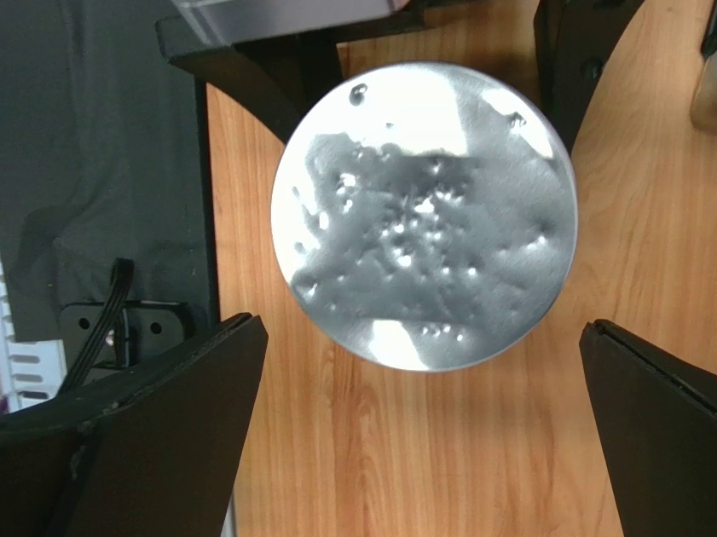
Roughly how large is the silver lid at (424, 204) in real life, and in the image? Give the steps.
Physical size ≈ 8.3 cm
Edges: (424, 63), (424, 371)
Size in pixels = 371 - 63 = 308 px
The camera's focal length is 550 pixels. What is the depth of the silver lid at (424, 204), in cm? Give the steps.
Depth = focal length × physical size / size in pixels = 550 × 8.3 / 308 = 14.8 cm
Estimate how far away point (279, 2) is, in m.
0.091
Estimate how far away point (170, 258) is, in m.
0.272
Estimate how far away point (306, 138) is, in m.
0.150
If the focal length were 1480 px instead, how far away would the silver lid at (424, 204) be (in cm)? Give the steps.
Depth = focal length × physical size / size in pixels = 1480 × 8.3 / 308 = 39.9 cm
